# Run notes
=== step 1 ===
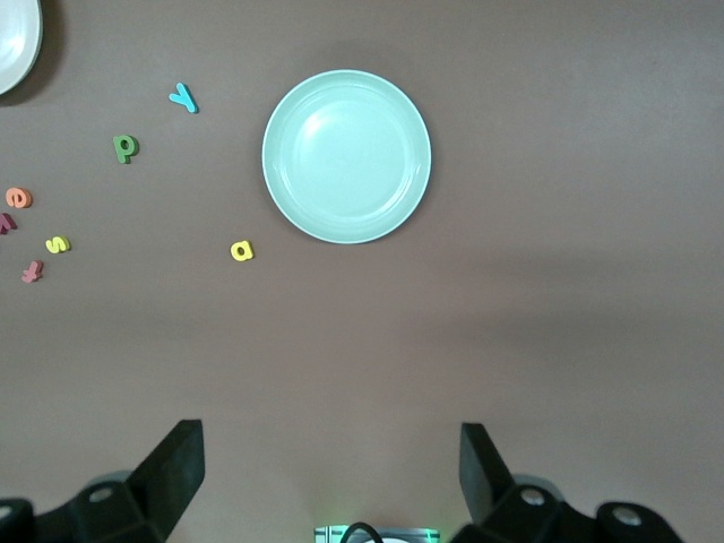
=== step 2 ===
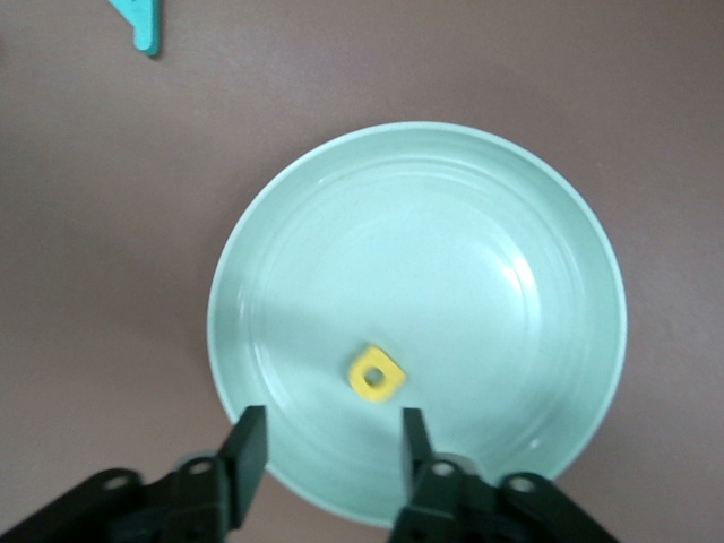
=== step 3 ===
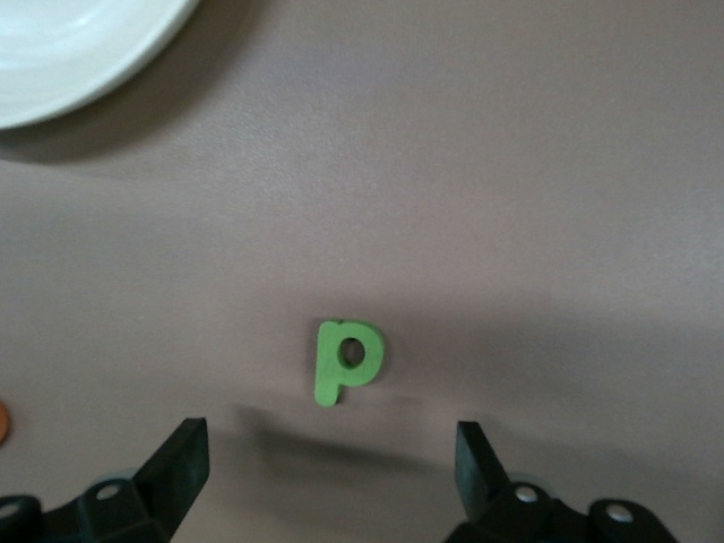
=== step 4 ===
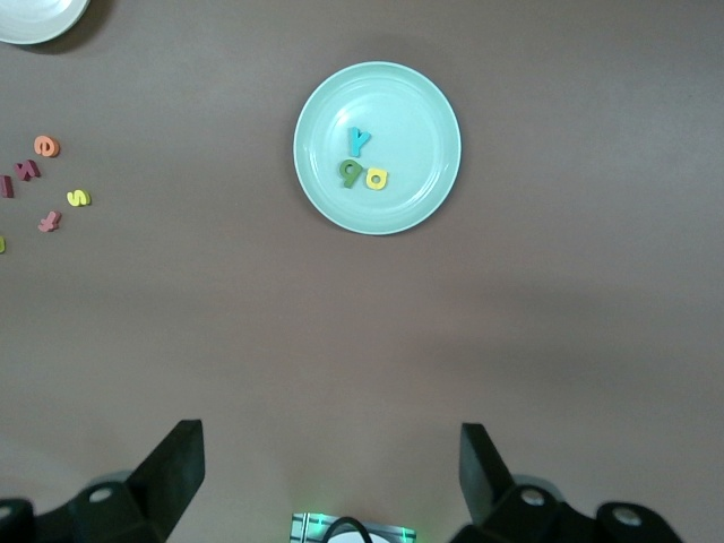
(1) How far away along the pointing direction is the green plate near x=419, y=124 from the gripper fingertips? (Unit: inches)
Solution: 15.2
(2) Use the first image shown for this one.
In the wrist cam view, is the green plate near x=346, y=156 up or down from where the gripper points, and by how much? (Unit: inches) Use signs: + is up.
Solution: +6.2
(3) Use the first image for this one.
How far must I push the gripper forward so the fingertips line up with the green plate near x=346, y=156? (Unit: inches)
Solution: 15.3
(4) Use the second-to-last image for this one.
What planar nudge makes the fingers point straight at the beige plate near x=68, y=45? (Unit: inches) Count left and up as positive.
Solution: [+3.9, +5.6]
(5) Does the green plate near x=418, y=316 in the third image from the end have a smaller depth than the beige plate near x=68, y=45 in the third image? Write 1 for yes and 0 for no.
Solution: 0
